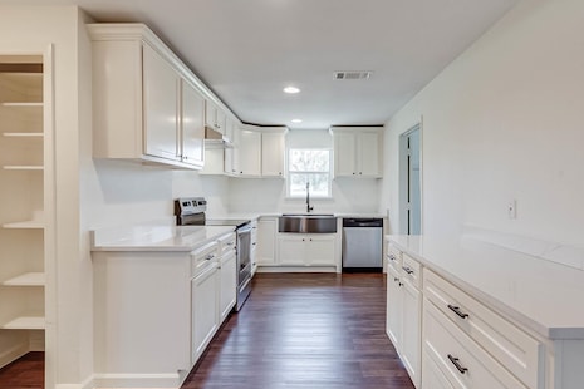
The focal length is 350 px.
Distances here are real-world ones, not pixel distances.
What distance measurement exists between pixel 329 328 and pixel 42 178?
8.55 ft

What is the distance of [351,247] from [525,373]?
176 inches

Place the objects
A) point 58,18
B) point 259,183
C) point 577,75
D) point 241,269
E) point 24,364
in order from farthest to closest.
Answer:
1. point 259,183
2. point 241,269
3. point 24,364
4. point 58,18
5. point 577,75

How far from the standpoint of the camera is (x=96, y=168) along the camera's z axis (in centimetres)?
236

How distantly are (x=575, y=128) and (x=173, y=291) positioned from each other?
2377 mm

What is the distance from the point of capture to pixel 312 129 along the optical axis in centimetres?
609

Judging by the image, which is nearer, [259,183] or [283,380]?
[283,380]

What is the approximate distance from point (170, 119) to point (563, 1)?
2.49 m

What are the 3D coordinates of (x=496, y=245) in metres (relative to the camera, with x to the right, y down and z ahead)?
(1.29, 0.32, 2.12)

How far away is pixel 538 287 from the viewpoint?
3.94 ft

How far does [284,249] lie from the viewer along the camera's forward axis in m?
5.45

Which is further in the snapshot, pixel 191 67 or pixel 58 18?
pixel 191 67

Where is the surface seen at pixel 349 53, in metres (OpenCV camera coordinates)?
(0.46, -1.11, 2.76)

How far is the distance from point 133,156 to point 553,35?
246 cm

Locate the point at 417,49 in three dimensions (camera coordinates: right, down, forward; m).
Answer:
(0.97, -1.11, 2.65)

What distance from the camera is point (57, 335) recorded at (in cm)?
219

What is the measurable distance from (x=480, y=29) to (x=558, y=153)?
111 cm

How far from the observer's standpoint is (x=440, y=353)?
5.44 ft

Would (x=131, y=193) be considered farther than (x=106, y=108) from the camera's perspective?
Yes

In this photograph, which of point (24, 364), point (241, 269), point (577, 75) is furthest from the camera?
point (241, 269)

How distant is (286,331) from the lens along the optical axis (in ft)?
10.2

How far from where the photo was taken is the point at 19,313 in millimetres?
2641

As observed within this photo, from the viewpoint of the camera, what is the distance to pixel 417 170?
4423mm
